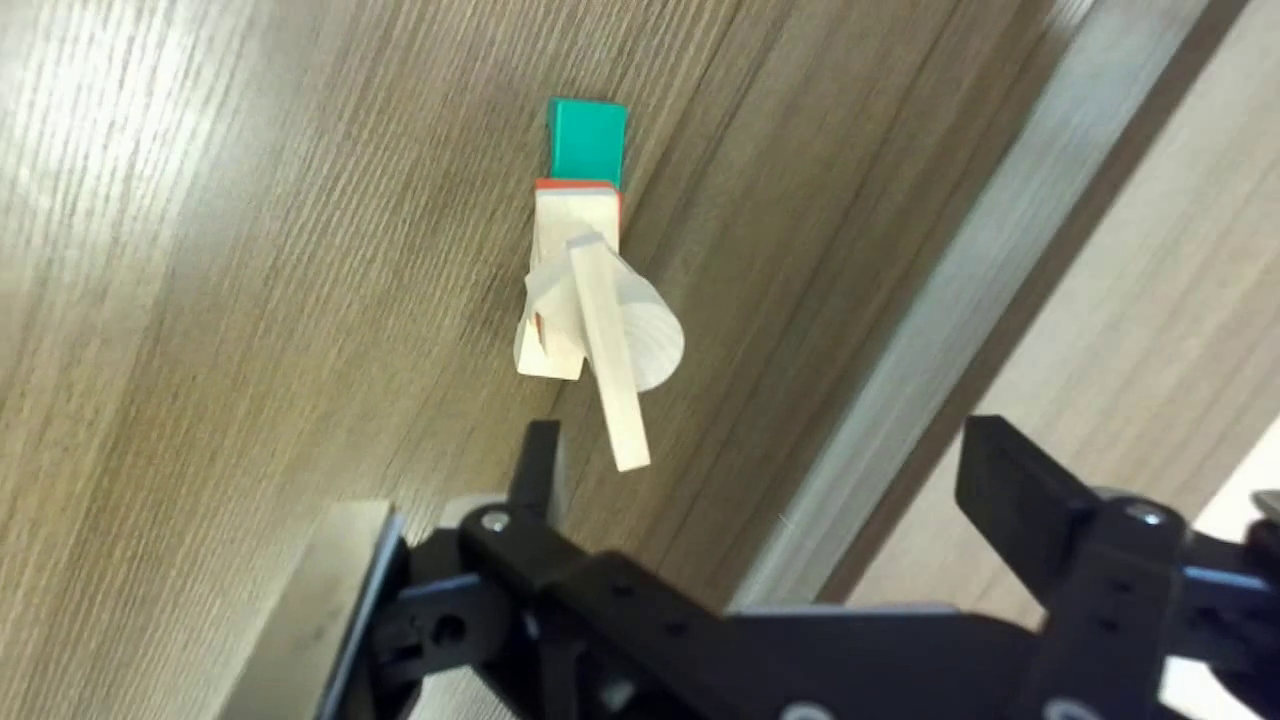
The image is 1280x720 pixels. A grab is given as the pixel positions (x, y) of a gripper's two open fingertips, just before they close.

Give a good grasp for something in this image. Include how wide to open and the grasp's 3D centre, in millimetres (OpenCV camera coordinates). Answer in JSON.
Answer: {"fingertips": [[554, 397], [705, 343]], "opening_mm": 64, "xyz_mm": [-5, 3, 290]}

